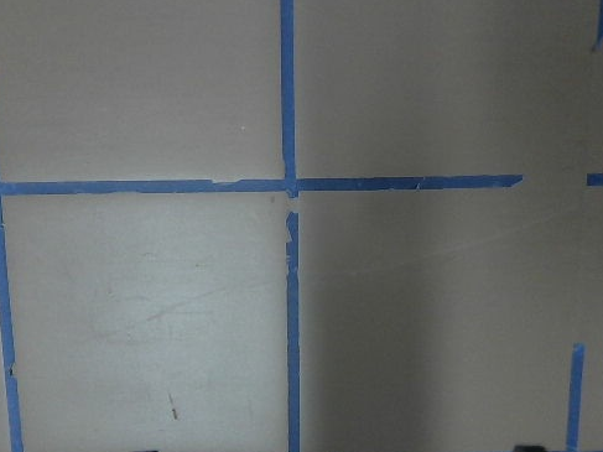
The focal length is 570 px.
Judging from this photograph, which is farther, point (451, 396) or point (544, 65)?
point (451, 396)

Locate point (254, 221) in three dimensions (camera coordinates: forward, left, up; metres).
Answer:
(0.468, 0.038, 0.004)

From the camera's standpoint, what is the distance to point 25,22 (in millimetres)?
447

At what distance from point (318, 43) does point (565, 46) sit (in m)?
0.191

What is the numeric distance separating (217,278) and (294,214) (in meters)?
0.083

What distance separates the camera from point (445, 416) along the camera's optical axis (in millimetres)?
490

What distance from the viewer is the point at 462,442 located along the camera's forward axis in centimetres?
49.3

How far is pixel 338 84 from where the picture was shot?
0.457m

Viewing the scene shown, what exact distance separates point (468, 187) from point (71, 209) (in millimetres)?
322

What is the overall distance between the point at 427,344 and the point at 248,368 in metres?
0.153

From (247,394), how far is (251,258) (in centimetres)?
11.9

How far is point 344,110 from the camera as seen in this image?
45.9cm

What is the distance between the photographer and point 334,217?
46.9 centimetres

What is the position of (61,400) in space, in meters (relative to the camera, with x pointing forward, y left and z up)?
(0.483, 0.207, -0.150)

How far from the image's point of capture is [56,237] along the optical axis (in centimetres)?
46.7

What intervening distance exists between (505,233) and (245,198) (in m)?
0.214

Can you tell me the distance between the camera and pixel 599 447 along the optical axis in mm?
496

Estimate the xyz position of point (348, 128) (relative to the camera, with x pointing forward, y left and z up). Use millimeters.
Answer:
(461, -37, 77)

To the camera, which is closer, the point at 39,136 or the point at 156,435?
the point at 39,136

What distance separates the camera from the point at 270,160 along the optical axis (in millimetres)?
463
